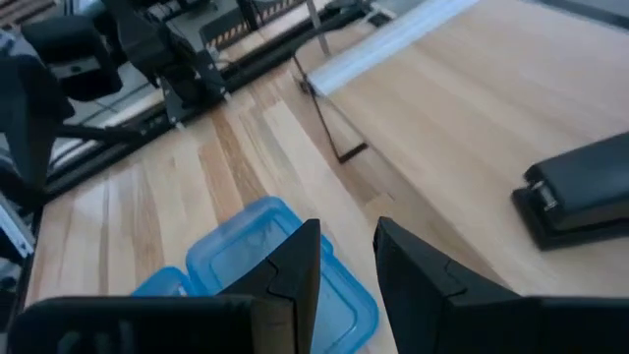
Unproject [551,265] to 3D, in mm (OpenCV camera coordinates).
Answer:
(114, 42, 154)

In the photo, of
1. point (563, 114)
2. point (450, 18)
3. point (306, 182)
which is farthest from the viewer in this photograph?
point (306, 182)

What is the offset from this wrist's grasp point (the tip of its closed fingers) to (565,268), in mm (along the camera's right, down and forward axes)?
(109, 24, 42)

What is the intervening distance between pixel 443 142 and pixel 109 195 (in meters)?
0.561

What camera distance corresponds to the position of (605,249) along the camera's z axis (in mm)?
151

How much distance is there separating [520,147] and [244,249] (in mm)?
314

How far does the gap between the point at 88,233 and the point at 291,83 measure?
41.9 cm

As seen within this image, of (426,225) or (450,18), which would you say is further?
(426,225)

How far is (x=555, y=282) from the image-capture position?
149 mm

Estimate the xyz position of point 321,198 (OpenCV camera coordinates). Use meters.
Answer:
(0.006, 0.024, 0.408)

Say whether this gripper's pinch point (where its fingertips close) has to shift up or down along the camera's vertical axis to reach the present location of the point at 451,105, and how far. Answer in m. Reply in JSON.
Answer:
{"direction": "up", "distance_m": 0.072}

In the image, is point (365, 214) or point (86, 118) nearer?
point (365, 214)

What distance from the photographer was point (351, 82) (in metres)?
0.284

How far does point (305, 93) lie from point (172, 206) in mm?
279

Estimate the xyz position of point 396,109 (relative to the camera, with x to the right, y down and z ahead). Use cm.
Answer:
(6.2, -5.4, 24.7)

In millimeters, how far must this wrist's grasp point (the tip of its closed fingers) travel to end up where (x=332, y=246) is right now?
240

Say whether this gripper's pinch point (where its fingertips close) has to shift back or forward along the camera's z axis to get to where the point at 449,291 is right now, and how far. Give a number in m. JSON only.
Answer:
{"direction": "back", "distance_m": 0.049}

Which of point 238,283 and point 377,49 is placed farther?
point 377,49

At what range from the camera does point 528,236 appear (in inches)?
6.53

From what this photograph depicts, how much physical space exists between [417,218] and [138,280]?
369 mm

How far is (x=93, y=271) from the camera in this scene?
460 mm

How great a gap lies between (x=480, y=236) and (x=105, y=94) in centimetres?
28.4

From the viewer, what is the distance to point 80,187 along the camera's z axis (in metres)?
0.594

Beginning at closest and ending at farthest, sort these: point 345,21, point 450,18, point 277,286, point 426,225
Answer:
1. point 277,286
2. point 450,18
3. point 426,225
4. point 345,21

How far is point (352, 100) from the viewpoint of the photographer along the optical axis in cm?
27.0

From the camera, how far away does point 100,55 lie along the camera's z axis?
22.5 cm

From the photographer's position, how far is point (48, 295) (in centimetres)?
46.2
